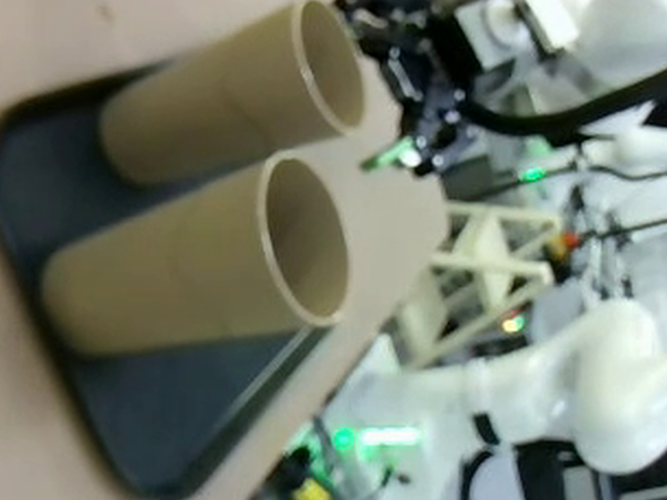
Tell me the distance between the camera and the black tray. 50.8 cm
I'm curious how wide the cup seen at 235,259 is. 7.2 cm
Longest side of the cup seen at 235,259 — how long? 16.9 cm
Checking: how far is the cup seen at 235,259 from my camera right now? 35.5 cm
